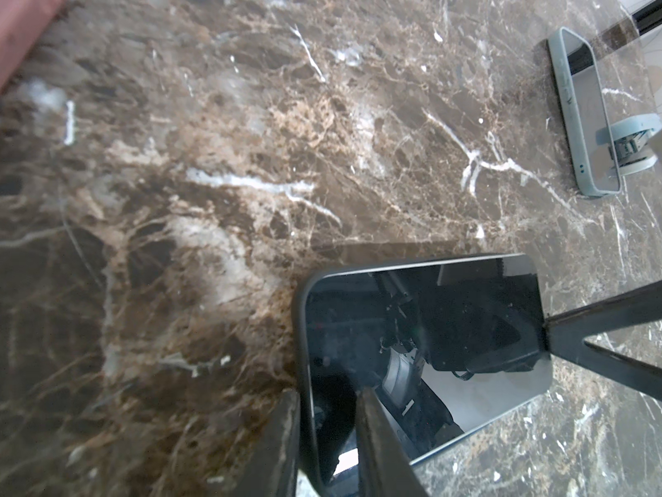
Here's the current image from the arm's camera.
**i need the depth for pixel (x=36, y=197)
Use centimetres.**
It's roughly 7.3 centimetres from the lens.

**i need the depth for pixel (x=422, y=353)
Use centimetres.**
It's roughly 11.9 centimetres from the lens.

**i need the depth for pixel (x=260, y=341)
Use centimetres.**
It's roughly 9.7 centimetres from the lens.

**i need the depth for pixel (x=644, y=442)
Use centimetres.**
It's roughly 24.6 centimetres from the lens.

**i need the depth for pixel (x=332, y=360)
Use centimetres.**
It's roughly 9.9 centimetres from the lens.

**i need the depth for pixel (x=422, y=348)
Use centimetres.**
It's roughly 11.9 centimetres from the lens.

